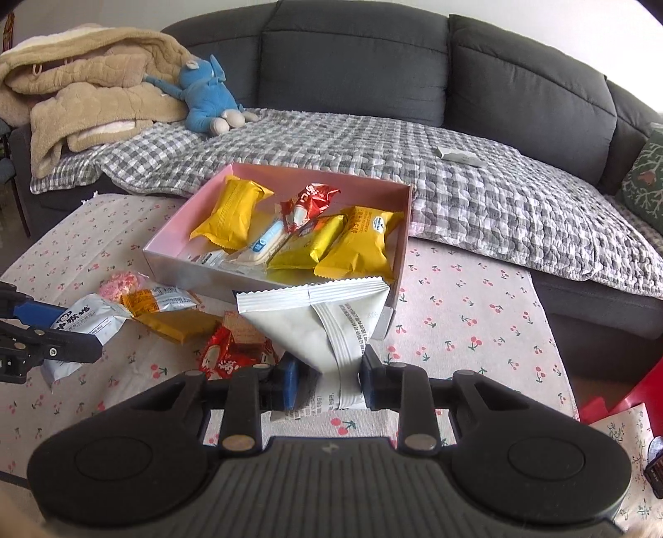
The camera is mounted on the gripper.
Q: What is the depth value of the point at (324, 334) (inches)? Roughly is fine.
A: 5 inches or so.
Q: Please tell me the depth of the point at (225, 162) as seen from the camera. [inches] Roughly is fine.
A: Approximately 18 inches.
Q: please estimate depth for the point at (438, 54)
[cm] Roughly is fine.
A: It's 68 centimetres away.
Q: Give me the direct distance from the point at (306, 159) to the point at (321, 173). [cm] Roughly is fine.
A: I get 8 centimetres.
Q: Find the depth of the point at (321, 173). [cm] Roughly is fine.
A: It's 38 centimetres away.
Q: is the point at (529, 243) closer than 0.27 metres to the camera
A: Nope.
